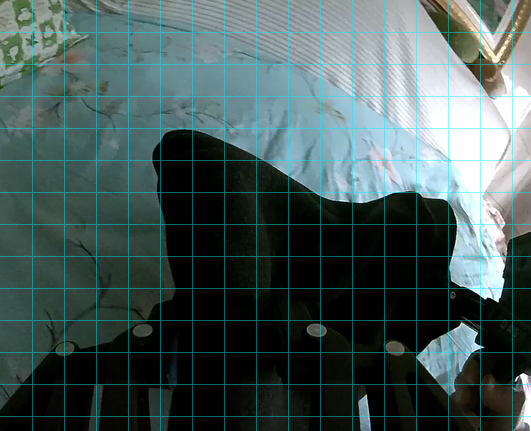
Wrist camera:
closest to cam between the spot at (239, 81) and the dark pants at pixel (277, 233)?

the dark pants at pixel (277, 233)

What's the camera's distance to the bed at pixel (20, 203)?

around 14.8 centimetres

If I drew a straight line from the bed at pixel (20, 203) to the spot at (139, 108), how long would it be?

around 18.1 centimetres

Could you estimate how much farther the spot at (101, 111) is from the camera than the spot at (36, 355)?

around 13.5 centimetres

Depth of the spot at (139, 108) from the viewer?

around 27.3 centimetres

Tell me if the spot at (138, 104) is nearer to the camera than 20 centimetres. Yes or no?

no

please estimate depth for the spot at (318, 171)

around 35.5 centimetres

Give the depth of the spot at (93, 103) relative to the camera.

around 24.0 centimetres

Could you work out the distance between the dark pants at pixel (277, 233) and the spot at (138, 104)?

around 25.9 centimetres

